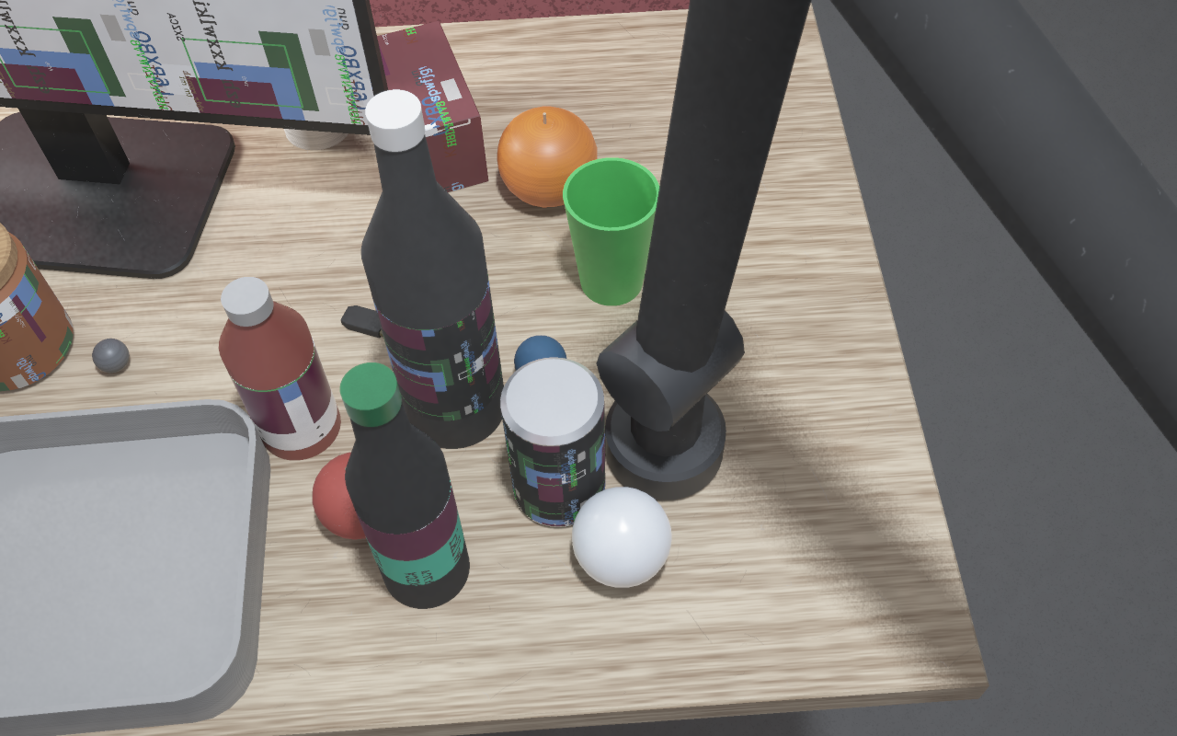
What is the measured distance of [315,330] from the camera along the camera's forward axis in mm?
921

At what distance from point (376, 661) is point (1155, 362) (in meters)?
0.531

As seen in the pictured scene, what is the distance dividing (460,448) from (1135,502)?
4.618 feet

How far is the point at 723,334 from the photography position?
0.737m

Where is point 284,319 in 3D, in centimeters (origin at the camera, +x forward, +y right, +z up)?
(76.3, -19.9, 3.2)

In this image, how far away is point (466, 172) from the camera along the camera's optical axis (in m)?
0.988

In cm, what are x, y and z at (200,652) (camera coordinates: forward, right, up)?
(77.2, -25.6, -18.8)

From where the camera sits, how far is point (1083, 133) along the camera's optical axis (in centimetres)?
40.3

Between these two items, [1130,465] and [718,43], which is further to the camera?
[1130,465]

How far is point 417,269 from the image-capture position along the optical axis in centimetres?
69.5

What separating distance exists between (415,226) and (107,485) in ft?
1.115

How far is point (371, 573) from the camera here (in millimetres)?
805

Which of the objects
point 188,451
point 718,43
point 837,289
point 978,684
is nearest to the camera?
point 718,43

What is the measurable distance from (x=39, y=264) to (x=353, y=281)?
25.8 cm

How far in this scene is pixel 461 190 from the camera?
3.283ft

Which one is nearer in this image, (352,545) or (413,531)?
(413,531)

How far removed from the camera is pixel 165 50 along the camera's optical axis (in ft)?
2.785

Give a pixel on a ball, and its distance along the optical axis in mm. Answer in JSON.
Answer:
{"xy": [110, 355], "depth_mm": 882}
